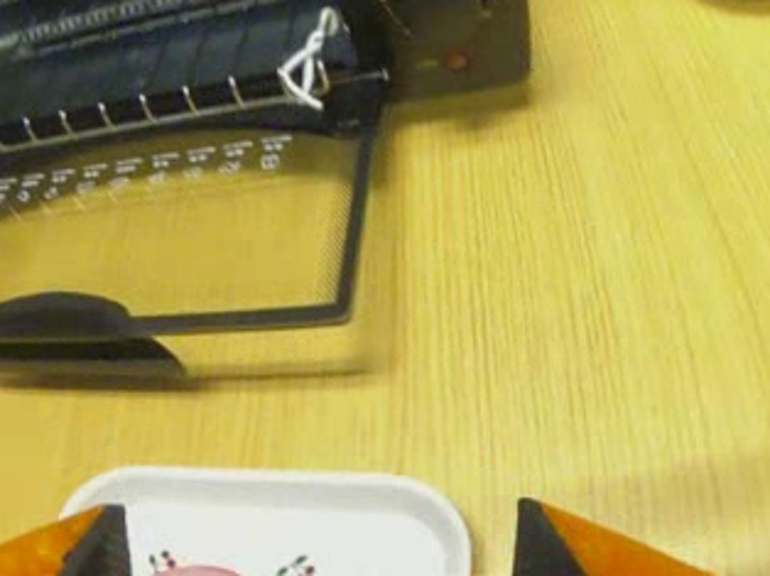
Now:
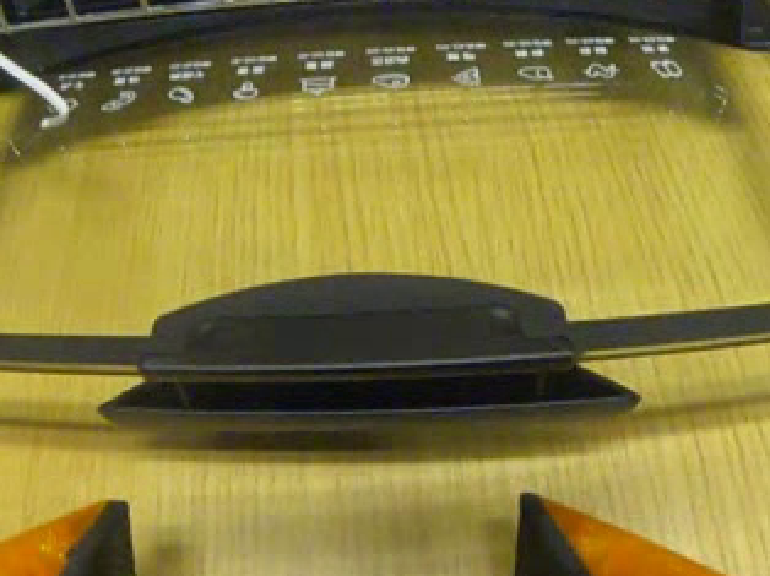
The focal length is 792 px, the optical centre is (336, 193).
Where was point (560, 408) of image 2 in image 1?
[148, 359]
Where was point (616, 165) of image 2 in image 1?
[268, 220]
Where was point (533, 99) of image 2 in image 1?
[241, 179]
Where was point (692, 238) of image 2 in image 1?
[296, 266]
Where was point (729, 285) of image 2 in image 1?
[307, 295]
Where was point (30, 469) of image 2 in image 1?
out of view
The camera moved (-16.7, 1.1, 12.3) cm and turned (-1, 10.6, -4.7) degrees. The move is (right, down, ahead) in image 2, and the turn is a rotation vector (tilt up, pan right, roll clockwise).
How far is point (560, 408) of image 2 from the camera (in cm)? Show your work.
In image 1: (148, 359)
Lens distortion: too large to triangulate
Estimated depth ≈ 13.9 cm
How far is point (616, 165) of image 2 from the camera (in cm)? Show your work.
In image 1: (268, 220)
Lens distortion: too large to triangulate
Estimated depth ≈ 20.3 cm
